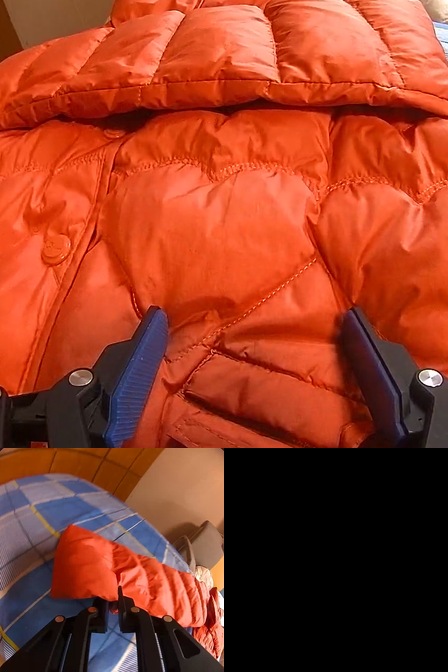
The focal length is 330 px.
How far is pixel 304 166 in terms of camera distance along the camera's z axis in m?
0.148

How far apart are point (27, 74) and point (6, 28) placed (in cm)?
144.1

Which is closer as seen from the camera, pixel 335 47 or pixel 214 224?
pixel 214 224

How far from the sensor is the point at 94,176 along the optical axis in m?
0.170

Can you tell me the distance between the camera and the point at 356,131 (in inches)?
6.03

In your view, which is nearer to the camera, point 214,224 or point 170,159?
point 214,224

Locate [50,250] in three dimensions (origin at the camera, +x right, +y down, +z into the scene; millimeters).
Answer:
(-82, 12, 142)

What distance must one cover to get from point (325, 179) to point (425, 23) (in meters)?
0.169

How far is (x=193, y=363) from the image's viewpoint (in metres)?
0.104

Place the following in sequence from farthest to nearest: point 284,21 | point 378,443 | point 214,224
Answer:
1. point 284,21
2. point 214,224
3. point 378,443

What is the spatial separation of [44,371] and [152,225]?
0.248 ft

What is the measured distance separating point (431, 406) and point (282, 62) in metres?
0.168

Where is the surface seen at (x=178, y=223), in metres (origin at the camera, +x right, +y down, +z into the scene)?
(-0.018, 0.000, 0.135)

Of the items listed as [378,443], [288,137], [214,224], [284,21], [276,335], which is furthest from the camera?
[284,21]

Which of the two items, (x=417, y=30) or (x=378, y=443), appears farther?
(x=417, y=30)

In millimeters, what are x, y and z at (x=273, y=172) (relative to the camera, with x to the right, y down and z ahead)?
(22, -23, 147)

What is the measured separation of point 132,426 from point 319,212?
4.16 inches

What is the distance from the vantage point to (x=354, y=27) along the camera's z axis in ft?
0.547

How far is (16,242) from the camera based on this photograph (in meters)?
0.148

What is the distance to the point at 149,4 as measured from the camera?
0.301 meters

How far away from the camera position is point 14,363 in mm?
107

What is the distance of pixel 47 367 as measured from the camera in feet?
0.350

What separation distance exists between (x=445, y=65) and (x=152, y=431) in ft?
0.779
